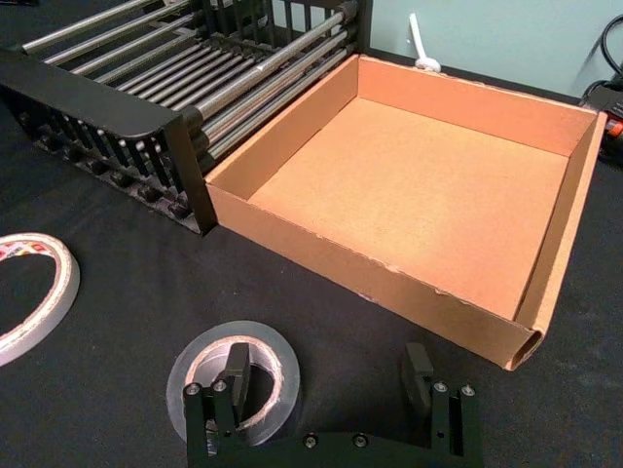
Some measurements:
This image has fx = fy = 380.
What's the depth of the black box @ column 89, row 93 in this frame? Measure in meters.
0.227m
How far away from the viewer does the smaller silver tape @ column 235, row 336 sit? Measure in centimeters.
18.7cm
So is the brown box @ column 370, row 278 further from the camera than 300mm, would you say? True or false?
False
